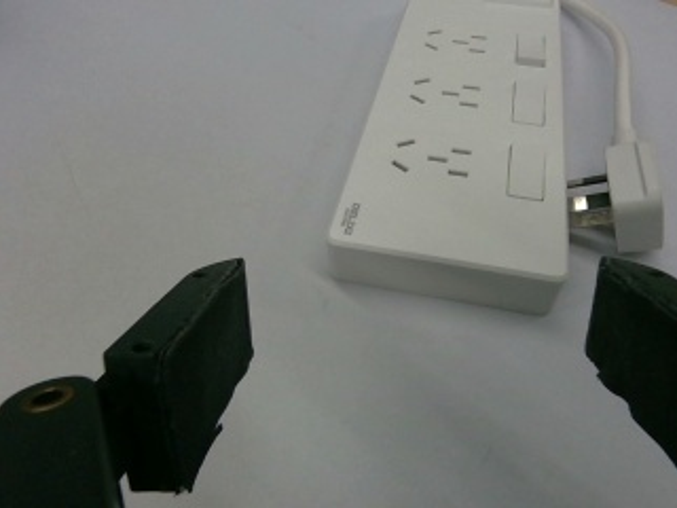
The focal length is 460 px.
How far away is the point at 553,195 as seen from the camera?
17.0 centimetres

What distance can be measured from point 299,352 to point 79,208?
0.424 ft

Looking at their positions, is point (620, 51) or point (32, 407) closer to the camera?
point (32, 407)

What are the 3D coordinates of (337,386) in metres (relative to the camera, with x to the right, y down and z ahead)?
(0.000, 0.046, 0.160)

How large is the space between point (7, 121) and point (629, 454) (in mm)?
327

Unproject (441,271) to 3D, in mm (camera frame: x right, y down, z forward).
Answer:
(37, 6, 164)

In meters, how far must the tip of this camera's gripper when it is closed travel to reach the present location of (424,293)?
0.067

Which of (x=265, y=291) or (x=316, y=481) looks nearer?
(x=316, y=481)

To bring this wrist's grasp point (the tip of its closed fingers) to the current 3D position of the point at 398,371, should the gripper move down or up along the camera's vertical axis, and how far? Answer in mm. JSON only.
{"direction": "down", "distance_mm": 35}

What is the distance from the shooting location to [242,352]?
94mm

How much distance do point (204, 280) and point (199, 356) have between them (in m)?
0.018

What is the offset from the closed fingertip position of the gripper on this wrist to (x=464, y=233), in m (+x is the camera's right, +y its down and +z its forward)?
(0.027, -0.014, 0.053)

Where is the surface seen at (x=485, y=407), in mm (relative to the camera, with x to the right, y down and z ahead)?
(50, 52, 151)

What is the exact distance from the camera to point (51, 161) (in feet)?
0.791

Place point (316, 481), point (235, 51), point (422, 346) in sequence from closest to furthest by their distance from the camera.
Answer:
point (316, 481), point (422, 346), point (235, 51)

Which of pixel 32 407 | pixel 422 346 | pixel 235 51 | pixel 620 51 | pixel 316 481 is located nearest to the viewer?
pixel 32 407

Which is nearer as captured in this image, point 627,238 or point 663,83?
point 627,238

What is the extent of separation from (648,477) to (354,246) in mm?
119

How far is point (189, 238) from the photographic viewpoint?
0.672 ft

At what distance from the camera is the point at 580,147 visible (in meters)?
0.219

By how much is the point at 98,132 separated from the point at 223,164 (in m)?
0.075

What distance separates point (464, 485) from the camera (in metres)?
0.138

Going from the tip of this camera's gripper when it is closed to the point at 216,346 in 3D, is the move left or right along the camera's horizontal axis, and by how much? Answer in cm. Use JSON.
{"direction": "left", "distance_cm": 4.0}

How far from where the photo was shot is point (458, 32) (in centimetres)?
23.8

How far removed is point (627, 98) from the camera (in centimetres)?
20.4

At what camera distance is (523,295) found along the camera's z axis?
161 mm

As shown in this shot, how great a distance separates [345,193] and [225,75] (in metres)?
0.143
